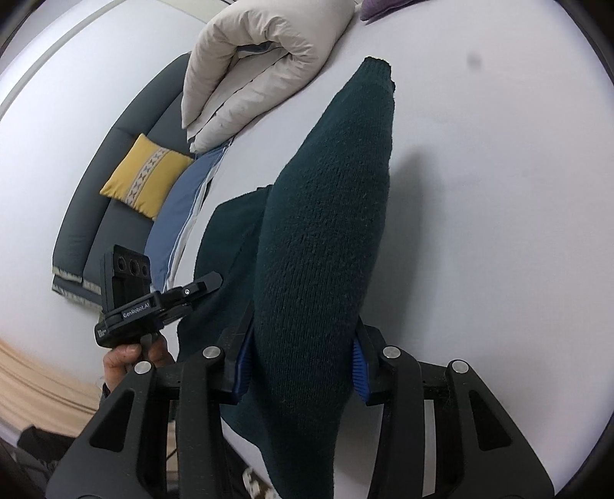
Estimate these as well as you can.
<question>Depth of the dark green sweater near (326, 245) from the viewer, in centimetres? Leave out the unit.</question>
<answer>8.9</answer>
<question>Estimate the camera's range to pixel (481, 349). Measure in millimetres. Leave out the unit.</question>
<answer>102</answer>
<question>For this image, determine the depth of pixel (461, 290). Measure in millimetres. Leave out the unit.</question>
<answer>128</answer>
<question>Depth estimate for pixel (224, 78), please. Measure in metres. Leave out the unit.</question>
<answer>0.627</answer>
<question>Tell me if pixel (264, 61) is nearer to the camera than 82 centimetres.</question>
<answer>yep</answer>
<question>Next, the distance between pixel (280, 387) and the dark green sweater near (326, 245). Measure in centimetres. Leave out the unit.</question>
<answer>6.0</answer>
